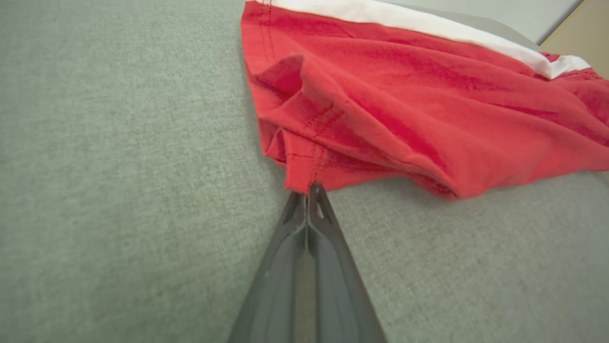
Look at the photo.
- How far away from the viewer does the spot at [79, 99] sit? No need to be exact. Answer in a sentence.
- Along the camera's viewing axis, the spot at [79, 99] is 4 in out.
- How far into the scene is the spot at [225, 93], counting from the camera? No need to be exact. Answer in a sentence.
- In this image, the depth of the spot at [225, 93] is roughly 5 in.
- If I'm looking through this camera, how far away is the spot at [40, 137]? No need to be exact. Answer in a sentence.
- Relative to the camera, the spot at [40, 137] sits at a depth of 3 in.
